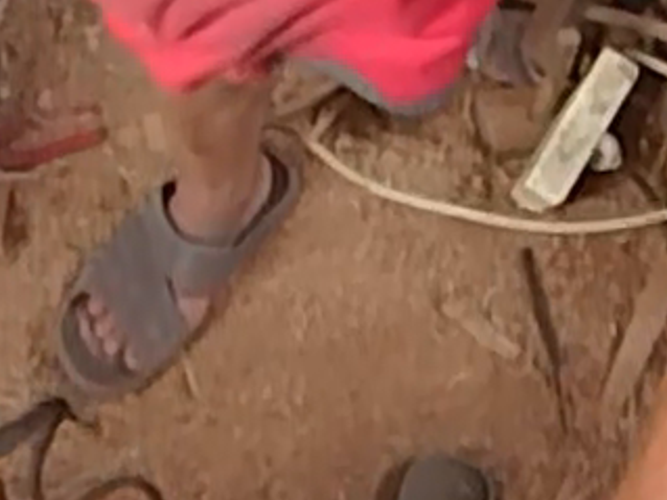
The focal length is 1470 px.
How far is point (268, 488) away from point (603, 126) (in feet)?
1.465

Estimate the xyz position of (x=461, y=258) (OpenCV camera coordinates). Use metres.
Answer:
(0.118, 0.008, 1.361)

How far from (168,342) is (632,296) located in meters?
0.428

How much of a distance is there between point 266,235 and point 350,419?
0.190 m

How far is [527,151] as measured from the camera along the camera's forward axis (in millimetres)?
1388

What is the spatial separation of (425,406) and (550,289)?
16.2cm

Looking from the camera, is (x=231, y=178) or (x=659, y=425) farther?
(x=231, y=178)

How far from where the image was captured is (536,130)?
1.385 m

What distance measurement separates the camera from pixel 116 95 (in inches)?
55.67

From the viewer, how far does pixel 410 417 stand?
1313 millimetres

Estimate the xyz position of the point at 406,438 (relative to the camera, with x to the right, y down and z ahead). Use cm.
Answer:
(6.5, 16.8, 130.6)

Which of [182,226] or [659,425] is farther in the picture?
[182,226]

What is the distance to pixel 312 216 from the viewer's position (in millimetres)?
1373

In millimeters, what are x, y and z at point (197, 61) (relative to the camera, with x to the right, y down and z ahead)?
(-80, -110, 871)

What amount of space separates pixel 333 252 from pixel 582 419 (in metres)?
0.274

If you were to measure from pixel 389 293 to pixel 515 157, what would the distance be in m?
0.178

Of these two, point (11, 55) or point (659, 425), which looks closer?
point (659, 425)

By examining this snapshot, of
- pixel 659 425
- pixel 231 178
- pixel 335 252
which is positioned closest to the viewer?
pixel 659 425

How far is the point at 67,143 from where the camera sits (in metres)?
1.400

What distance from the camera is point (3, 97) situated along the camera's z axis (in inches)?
55.75

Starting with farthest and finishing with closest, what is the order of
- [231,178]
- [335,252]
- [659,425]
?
[335,252] → [231,178] → [659,425]

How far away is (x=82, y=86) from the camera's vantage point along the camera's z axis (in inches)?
55.84

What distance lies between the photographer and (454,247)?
1.365 m
